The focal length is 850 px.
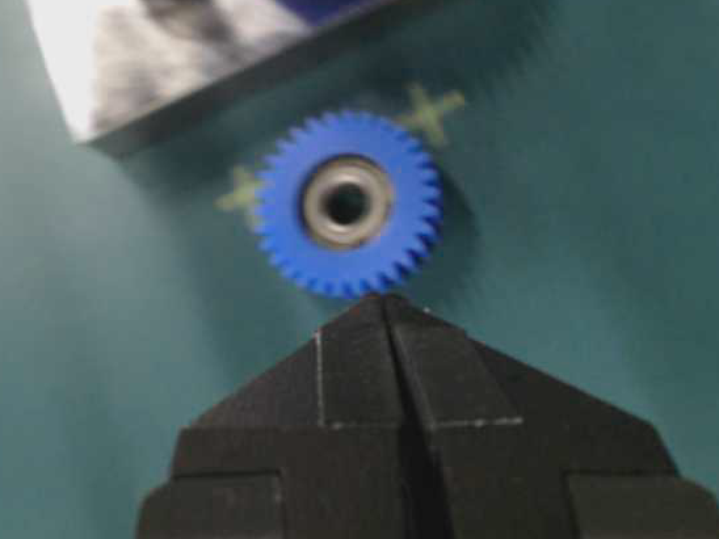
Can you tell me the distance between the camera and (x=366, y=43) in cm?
30.6

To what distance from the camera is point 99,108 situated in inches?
11.63

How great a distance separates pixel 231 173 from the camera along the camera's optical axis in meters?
0.31

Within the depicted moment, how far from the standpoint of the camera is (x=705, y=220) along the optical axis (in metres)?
0.27

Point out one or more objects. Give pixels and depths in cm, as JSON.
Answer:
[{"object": "small gear", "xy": [348, 202], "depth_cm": 29.0}]

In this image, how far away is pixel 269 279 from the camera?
299mm

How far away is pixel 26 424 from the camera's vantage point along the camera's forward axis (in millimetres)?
307

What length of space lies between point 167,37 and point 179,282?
0.281 feet

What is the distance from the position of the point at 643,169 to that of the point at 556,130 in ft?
0.10

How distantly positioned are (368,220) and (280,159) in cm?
3.6

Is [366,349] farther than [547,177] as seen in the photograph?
No

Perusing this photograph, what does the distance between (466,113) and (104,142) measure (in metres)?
0.13

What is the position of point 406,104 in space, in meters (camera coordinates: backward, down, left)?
(-0.300, -0.058, -0.016)

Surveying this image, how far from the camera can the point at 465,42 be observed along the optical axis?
11.77 inches

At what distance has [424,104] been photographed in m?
0.30

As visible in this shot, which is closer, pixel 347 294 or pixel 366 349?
pixel 366 349

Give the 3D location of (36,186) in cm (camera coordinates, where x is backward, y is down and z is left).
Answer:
(-32.1, -3.1, 12.3)

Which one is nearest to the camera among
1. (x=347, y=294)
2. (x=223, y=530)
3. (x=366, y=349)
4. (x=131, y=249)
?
(x=223, y=530)
